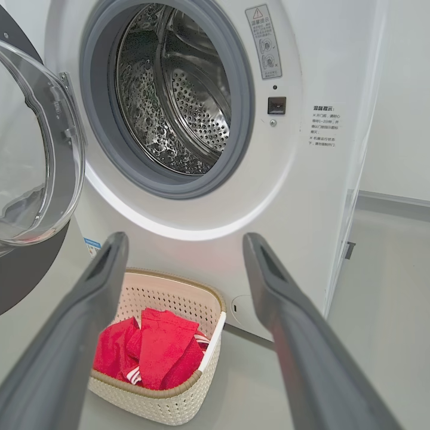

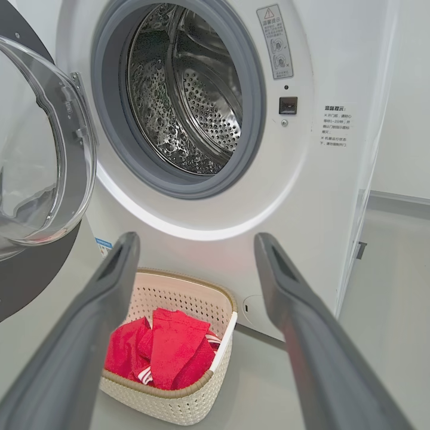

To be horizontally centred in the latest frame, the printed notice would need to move left.
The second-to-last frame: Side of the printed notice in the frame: right.
